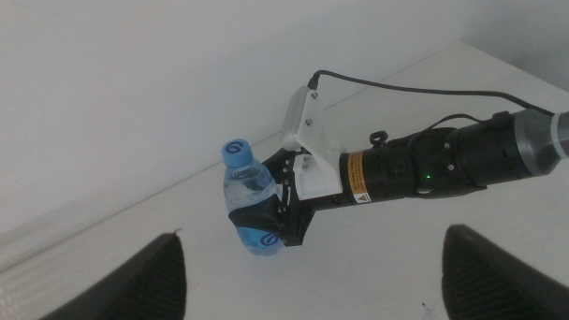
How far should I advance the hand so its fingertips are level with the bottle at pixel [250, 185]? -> The bottle at pixel [250, 185]: 299 mm.
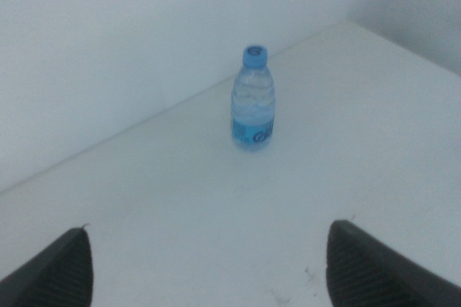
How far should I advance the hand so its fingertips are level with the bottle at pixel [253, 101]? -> The bottle at pixel [253, 101]: 421 mm.
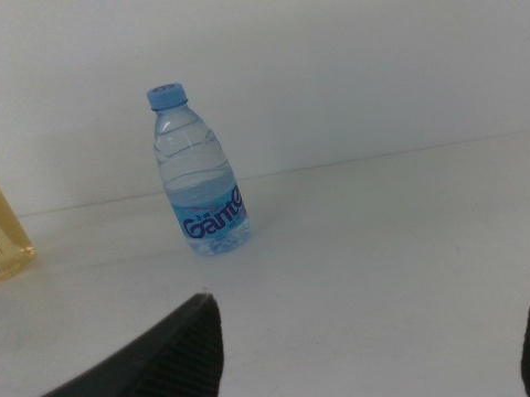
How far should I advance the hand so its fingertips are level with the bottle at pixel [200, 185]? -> The bottle at pixel [200, 185]: 342 mm.
